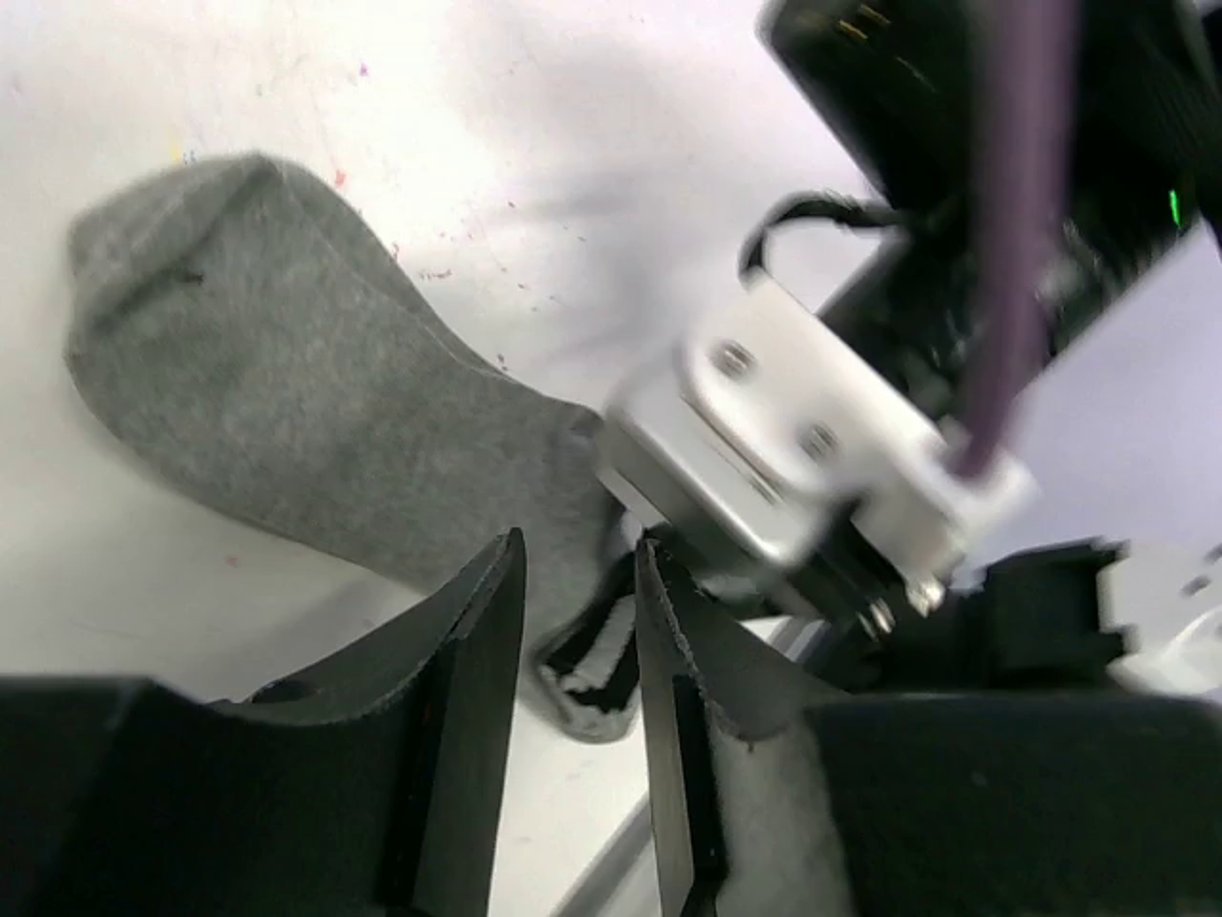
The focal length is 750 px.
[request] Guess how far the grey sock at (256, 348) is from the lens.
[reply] Roughly 0.20 m.
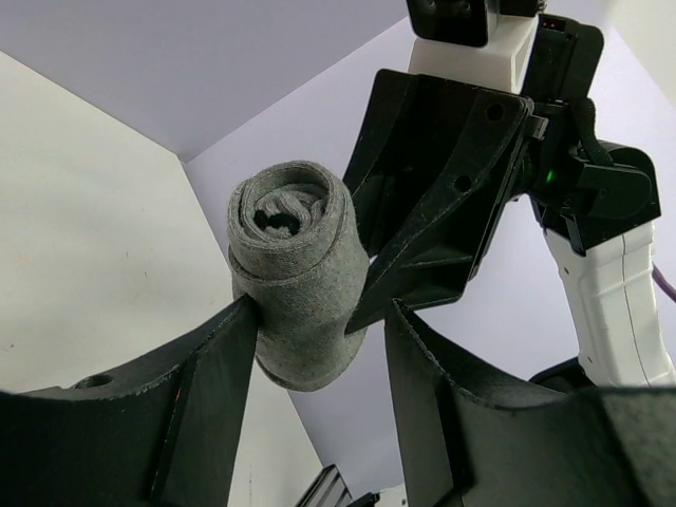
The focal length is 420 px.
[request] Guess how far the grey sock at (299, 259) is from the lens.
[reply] Roughly 0.12 m.
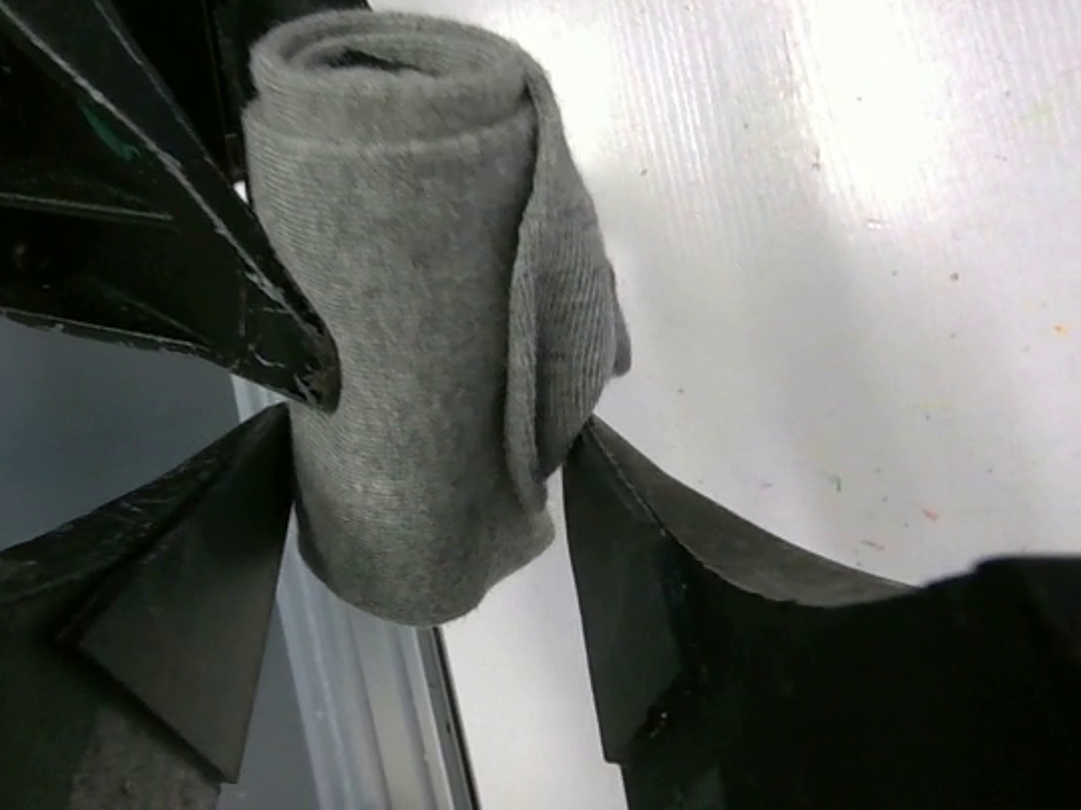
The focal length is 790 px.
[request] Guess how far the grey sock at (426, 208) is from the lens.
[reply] Roughly 0.10 m.
